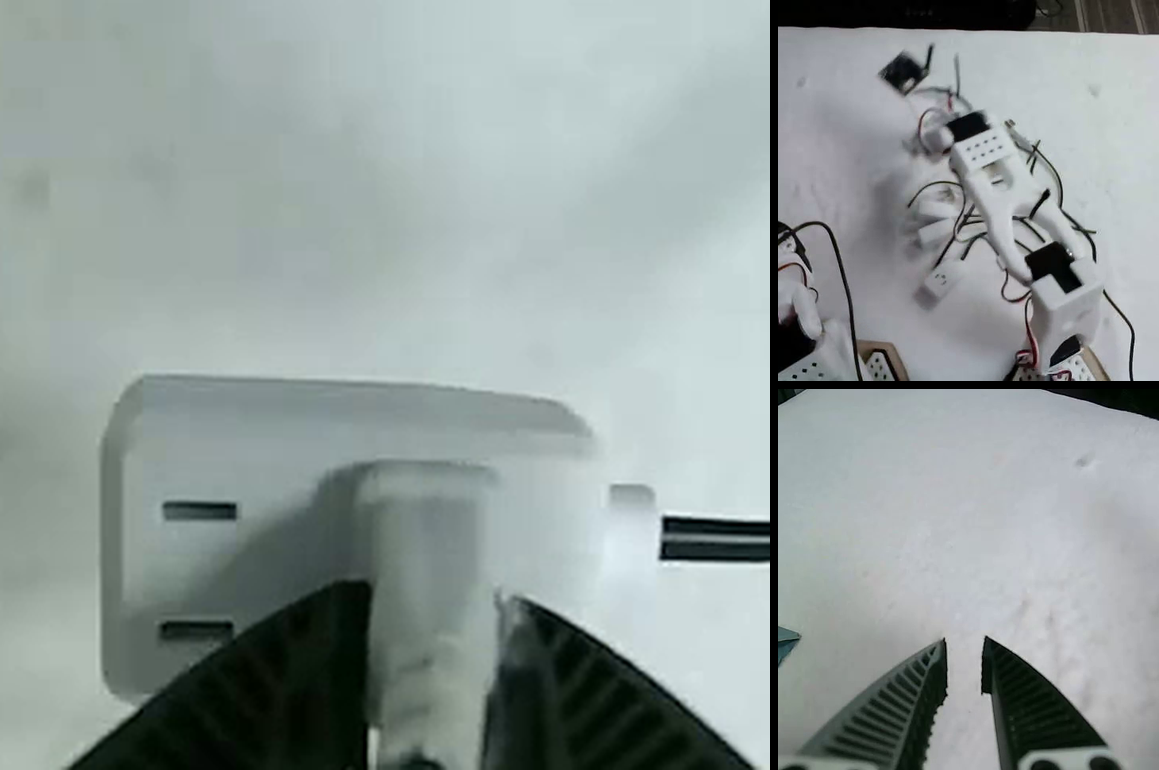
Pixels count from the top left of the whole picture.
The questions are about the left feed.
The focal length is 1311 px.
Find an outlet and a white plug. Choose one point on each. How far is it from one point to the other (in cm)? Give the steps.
Outlet: at (225, 508), depth ≈ 14.4 cm
White plug: at (418, 527), depth ≈ 13.5 cm
Difference across the image ≈ 2.2 cm
Depth difference = 14.4 − 13.5 = 0.9 cm
Total distance = √(difference across the image² + depth difference²) = √(2.2² + 0.9²) = 2.4 cm
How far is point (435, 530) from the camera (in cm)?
13.4
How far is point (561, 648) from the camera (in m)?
0.128
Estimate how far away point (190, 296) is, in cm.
20.4
